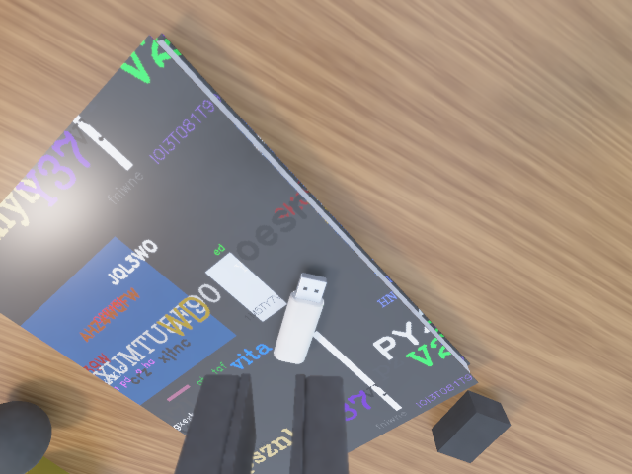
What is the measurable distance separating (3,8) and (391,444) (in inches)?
12.08

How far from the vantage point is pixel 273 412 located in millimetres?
246

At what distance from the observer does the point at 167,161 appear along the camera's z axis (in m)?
0.176

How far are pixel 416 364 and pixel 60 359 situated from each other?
0.667ft

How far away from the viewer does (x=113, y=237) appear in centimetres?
19.2

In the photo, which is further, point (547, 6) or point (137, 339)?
point (137, 339)

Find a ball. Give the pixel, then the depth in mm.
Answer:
(23, 436), 237 mm

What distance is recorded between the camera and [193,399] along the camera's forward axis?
0.792 feet

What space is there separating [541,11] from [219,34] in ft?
0.409

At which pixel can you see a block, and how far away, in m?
(470, 427), 0.250 m

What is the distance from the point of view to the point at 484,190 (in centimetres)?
19.7

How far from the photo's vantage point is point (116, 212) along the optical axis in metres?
0.187

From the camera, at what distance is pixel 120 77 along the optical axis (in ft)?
0.526

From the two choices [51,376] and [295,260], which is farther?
[51,376]

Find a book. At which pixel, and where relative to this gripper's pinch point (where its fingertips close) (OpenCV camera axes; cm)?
(204, 266), offset (-4.2, -3.0, 9.1)

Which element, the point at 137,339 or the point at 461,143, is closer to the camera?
the point at 461,143

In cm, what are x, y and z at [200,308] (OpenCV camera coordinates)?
(-5.7, 3.6, 21.1)

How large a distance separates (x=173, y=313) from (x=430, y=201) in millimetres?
137

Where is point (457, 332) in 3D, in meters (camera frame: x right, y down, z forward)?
(0.079, 0.053, 0.237)

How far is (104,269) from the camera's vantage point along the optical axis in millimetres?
200

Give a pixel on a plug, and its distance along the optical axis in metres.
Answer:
(300, 319), 0.201 metres
